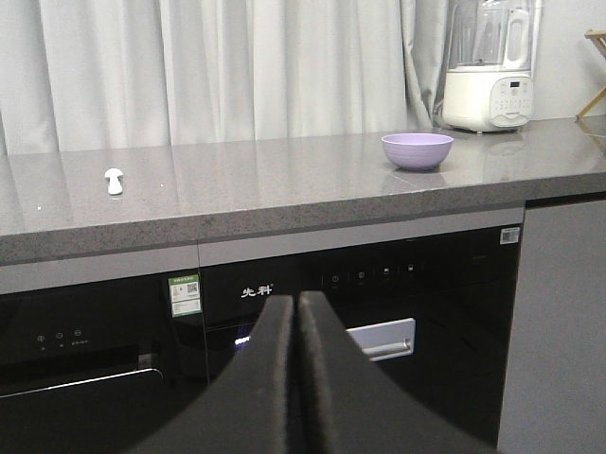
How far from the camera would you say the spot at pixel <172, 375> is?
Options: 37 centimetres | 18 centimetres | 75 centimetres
75 centimetres
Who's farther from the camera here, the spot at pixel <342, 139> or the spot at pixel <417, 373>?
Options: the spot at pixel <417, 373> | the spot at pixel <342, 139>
the spot at pixel <342, 139>
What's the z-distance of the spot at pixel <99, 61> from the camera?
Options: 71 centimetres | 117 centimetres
117 centimetres
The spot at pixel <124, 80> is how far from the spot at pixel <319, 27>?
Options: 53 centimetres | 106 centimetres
53 centimetres
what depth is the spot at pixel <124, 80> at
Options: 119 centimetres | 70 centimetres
119 centimetres
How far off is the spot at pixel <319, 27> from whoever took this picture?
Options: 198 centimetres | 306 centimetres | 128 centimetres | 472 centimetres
128 centimetres
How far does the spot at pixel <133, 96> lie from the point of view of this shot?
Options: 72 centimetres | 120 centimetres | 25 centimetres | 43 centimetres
120 centimetres
